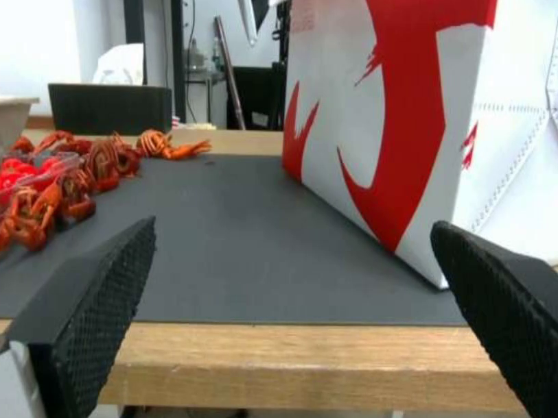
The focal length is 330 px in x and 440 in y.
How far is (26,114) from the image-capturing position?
491 mm

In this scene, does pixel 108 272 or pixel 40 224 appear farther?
pixel 40 224

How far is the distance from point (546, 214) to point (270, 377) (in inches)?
9.33

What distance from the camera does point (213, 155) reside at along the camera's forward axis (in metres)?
0.57

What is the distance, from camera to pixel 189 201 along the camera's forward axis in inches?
14.79

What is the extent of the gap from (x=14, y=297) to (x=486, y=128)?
323 mm

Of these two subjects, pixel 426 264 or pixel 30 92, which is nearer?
pixel 426 264

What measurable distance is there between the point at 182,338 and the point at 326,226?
178 mm

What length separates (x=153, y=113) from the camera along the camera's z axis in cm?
69.6

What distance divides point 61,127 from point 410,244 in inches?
28.19

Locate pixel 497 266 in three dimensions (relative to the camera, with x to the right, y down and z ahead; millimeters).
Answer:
(58, 12, 91)

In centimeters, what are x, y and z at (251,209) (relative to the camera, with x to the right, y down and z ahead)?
(-3.0, 0.0, 36.1)

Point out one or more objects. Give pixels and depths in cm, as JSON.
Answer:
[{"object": "bag", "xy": [427, 103], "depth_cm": 23.6}]

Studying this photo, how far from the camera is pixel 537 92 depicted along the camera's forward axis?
0.23 metres

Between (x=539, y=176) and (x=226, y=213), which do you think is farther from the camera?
(x=226, y=213)

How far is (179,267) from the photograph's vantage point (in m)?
0.25

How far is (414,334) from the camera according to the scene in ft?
0.66

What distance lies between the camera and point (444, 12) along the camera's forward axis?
219 mm
